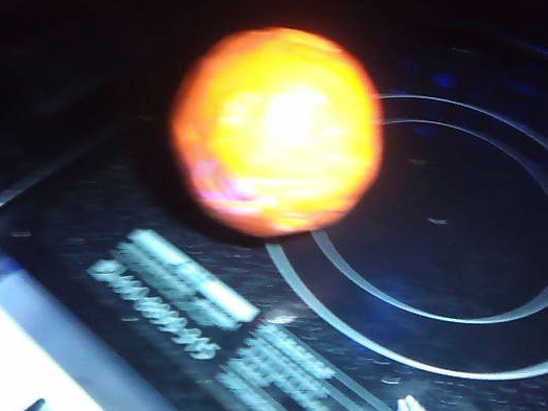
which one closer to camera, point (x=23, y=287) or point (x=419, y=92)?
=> point (x=23, y=287)
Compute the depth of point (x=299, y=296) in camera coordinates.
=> 18.2 cm
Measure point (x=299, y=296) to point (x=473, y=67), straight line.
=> 17.8 cm
